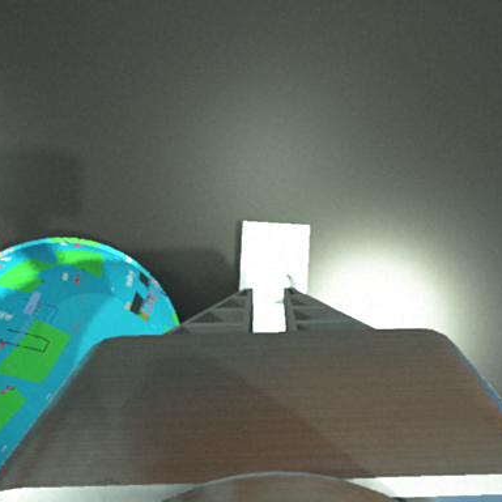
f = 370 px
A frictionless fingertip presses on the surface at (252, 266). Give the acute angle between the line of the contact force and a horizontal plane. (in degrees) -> about 90 deg
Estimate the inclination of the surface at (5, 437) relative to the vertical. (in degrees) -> about 28 deg
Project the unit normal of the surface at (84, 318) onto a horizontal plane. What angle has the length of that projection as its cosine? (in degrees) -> about 90 deg
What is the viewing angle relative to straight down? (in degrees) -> about 3 deg
